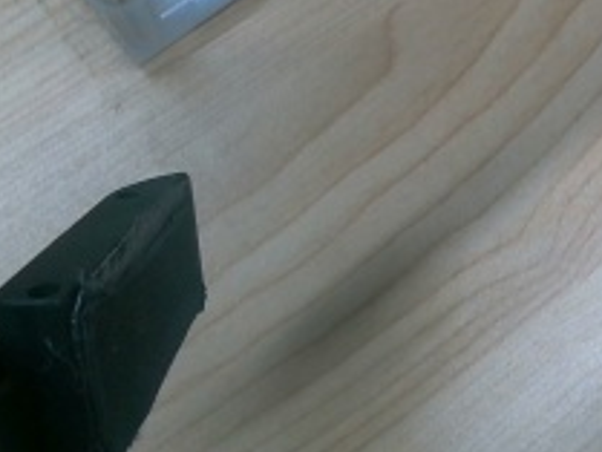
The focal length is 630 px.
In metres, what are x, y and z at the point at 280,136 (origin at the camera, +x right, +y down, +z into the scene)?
(-0.004, -0.022, 0.156)

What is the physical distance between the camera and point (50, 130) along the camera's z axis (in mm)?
158

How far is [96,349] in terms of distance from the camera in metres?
0.07

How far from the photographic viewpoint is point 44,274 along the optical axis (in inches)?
3.04

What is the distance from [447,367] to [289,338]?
0.04m

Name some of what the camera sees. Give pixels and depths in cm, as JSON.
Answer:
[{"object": "counter", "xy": [430, 99], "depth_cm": 15.7}]

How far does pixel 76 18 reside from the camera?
0.16 meters

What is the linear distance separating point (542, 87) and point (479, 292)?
2.24 inches

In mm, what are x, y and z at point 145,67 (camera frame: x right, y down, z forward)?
(-37, -39, 160)

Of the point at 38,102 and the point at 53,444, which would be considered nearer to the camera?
the point at 53,444

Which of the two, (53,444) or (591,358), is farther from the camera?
(591,358)

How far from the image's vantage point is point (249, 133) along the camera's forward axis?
0.16 metres

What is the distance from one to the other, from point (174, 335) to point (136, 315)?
0.044ft

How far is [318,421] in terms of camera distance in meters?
0.14

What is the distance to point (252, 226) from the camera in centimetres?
15.2

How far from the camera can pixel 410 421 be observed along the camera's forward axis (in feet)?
0.47

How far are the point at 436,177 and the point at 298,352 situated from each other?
0.05 metres
